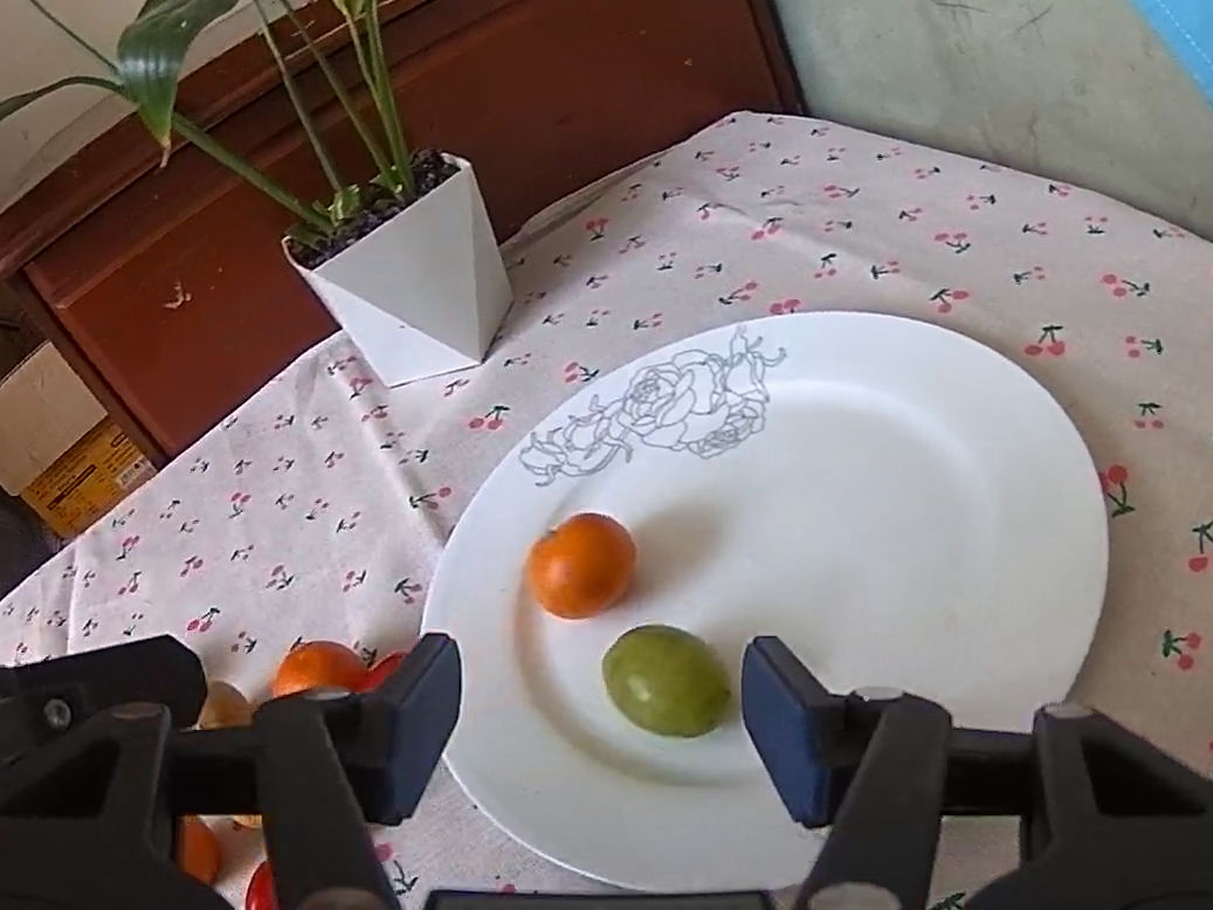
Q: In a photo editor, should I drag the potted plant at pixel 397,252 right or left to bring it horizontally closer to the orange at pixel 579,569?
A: right
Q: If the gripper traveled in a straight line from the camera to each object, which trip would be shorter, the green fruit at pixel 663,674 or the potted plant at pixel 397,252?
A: the green fruit
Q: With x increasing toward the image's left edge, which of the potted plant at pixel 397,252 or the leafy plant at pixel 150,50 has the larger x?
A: the leafy plant
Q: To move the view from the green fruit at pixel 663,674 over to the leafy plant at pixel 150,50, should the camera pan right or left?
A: left
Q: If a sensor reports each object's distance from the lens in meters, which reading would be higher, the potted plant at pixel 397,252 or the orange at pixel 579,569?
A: the potted plant
